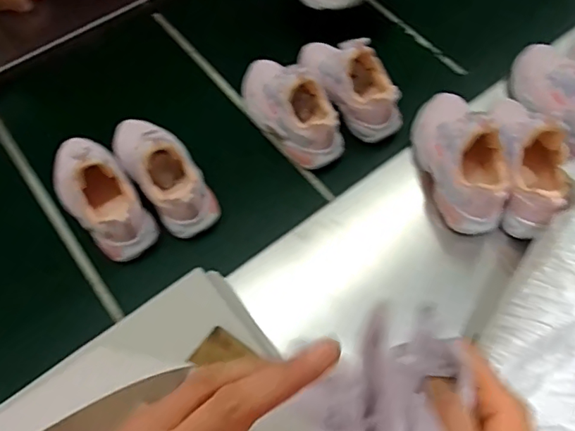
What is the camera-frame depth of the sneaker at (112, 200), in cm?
64.7
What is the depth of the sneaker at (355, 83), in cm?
71.4
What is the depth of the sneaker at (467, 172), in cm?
63.4
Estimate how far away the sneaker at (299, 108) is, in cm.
70.6
